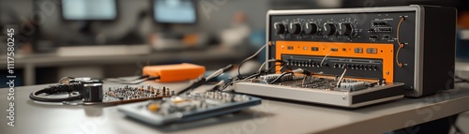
How long is the orange front panel in reality? Report lengths in m. A rough figure will do.
Answer: 0.2 m.
